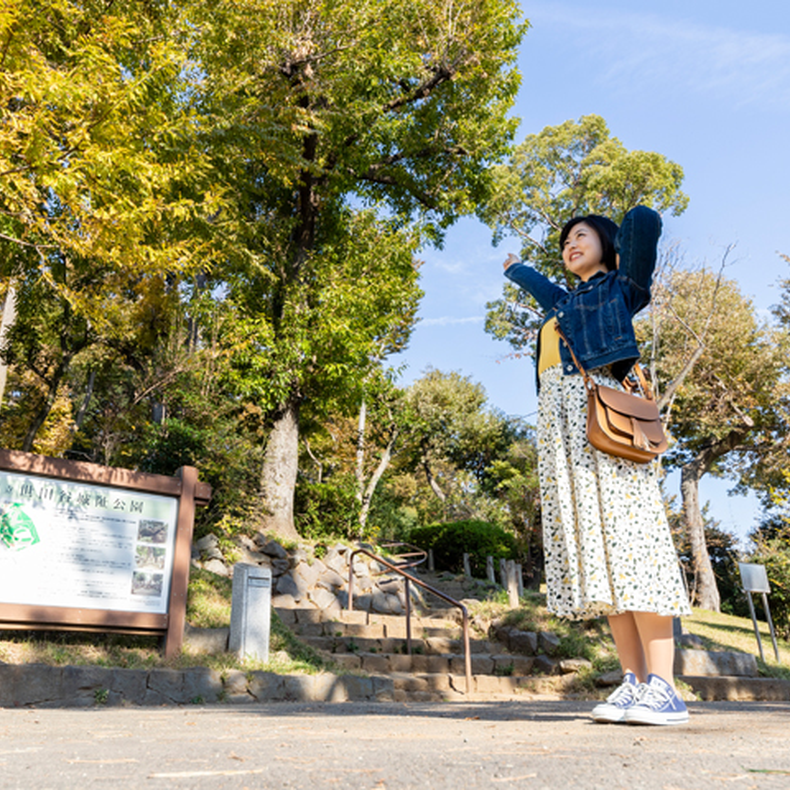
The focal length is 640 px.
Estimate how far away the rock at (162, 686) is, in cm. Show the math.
Endpoints: (147, 686), (182, 686)
True size ~ 29.2 cm
Size in pixels = 182 - 147 = 35 px
Depth = focal length * true size / size in pixels = 640 * 29.2 / 35 = 533.9 cm
